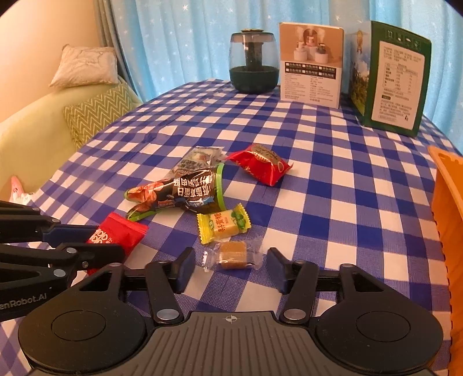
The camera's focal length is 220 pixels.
Ranking the objects by how close they appear to the image's bottom edge, closest first, does the yellow candy seen at 223,226 rank above the pale packet seen at 197,158?
A. no
B. yes
B. yes
To set a block down between the long dark snack packet seen at 179,192 and the red packet seen at 259,163 in the image, which side of the long dark snack packet seen at 179,192 should it go on, right or left?
A. right
B. left
A. right
